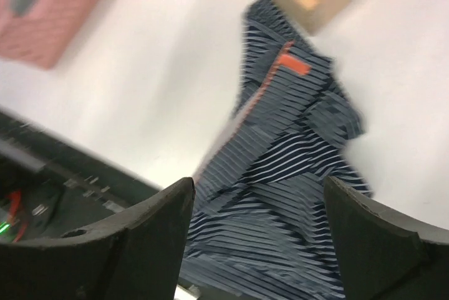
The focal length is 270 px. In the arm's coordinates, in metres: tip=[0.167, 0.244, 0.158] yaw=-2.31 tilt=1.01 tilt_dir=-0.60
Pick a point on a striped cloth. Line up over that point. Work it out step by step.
Striped cloth: pixel (260, 252)
Going straight down, the gripper lands at: (288, 181)
Offset right in the image: about -0.032 m
Offset up in the image: about -0.076 m
Image right, in the arm's axes = (cos(yaw), sin(yaw)) = (cos(-2.31), sin(-2.31)) = (-0.674, -0.739)
Image up, in the arm's axes = (-sin(yaw), cos(yaw)) = (0.739, -0.674)
Move = offset right * image right + offset up * image up = -0.032 * (-0.674, -0.739) + (-0.076) * (0.739, -0.674) = (-0.035, 0.075) m
Target = tip + move = (0.167, 0.244) + (-0.035, 0.075) = (0.132, 0.319) m
Length of the move = sqrt((-0.035)^2 + 0.075^2) = 0.083 m
Lined up before the move (within 0.02 m)? 0.083 >= 0.02, so no
